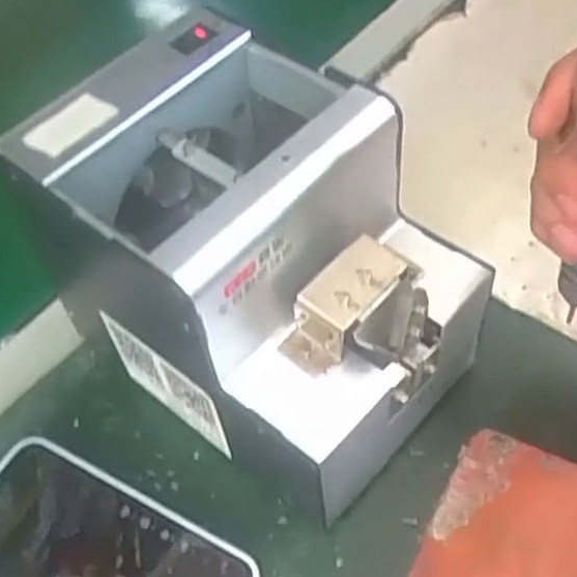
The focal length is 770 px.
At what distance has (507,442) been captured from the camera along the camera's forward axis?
0.33m

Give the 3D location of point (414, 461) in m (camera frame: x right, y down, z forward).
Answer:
(0.063, 0.086, 0.377)

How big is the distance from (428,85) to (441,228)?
0.458ft

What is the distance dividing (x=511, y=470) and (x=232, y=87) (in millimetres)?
214

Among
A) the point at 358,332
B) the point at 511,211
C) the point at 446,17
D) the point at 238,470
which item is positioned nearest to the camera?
the point at 358,332

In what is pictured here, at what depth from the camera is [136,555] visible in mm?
350

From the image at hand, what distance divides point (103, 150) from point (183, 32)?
0.08 meters

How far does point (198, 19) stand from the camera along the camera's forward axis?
0.36 metres

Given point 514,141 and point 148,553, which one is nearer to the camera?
point 148,553

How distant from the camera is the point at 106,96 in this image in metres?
0.34

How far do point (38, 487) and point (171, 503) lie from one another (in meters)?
0.07

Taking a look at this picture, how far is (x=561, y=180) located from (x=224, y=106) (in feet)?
0.52

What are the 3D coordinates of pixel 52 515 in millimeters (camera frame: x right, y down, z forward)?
(-114, 110, 369)

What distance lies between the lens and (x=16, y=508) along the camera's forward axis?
371 millimetres

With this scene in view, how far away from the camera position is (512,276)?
0.44 m

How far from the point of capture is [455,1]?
1.949 ft

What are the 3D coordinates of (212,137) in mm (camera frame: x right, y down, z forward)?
(-36, -72, 372)

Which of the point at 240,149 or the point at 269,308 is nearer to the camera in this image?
the point at 269,308

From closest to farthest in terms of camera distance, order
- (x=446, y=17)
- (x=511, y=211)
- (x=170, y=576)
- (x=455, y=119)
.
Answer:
(x=170, y=576) → (x=511, y=211) → (x=455, y=119) → (x=446, y=17)

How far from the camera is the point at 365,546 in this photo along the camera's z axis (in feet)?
1.15

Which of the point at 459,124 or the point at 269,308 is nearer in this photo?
the point at 269,308

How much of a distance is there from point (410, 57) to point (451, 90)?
41 millimetres

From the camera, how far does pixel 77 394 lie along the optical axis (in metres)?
0.41
